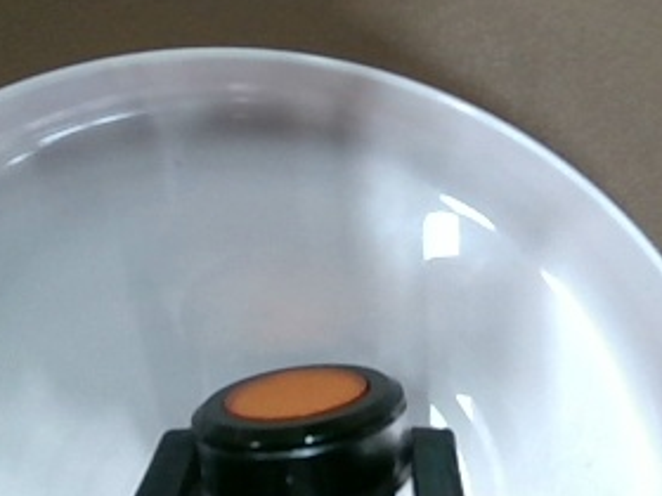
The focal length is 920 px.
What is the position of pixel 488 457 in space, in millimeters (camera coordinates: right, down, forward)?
(28, 37, 168)

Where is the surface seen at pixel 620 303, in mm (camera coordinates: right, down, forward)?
(50, 9, 158)

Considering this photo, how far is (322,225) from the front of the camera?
0.16 m

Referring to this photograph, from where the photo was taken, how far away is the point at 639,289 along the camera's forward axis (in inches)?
6.11

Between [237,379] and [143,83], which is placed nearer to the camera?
[143,83]

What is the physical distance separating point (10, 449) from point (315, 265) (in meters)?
0.06

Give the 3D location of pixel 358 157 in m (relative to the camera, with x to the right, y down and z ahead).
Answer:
(0.005, -0.015, 0.151)

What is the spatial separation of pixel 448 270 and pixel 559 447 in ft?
0.13

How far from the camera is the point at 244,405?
0.483ft

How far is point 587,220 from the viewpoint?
15.1 cm

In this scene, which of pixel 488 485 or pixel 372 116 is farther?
pixel 488 485

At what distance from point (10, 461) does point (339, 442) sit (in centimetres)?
6.5

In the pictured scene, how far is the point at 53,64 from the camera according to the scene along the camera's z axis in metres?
0.16

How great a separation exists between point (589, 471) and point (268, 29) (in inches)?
3.85

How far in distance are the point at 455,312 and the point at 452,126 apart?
35 mm

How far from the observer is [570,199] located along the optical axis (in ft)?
0.49

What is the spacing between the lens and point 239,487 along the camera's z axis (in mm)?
137

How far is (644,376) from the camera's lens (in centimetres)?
16.2

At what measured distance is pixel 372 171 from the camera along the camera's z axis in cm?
15.3

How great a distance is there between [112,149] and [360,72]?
0.140 ft
